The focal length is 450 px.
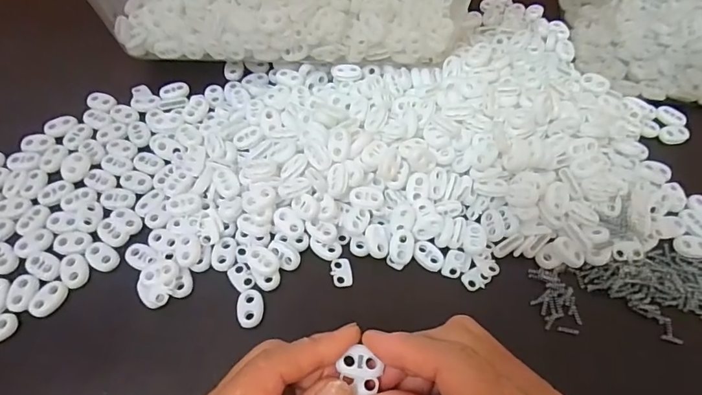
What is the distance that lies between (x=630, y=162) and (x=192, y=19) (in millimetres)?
342

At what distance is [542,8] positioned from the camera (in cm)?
42.2

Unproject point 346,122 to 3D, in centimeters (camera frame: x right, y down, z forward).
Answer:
(-0.3, -5.2, 31.1)

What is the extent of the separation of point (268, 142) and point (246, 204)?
0.055 metres

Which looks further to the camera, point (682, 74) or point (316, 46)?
point (682, 74)

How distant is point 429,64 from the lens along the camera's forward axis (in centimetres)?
34.5

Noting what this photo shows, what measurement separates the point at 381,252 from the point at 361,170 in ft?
0.177

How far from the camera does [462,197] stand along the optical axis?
0.309 meters

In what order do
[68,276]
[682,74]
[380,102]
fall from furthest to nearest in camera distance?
[682,74]
[380,102]
[68,276]

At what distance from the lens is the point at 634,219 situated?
0.298m

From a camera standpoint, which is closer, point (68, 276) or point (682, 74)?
point (68, 276)

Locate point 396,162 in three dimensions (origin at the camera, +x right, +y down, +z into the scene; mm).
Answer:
(30, -23, 298)

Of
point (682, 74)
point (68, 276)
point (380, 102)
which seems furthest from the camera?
point (682, 74)

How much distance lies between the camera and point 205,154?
12.43 inches

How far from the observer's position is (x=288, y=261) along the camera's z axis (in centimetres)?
28.2

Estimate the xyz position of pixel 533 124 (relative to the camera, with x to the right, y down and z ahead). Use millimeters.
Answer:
(126, -51, 312)

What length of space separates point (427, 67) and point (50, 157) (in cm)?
28.2

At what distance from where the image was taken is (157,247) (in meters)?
0.286

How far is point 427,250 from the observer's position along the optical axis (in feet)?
0.962

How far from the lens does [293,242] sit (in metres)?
0.291

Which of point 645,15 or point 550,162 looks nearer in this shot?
point 550,162

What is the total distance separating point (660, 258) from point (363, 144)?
0.211 m

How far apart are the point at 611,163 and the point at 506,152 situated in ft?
0.288
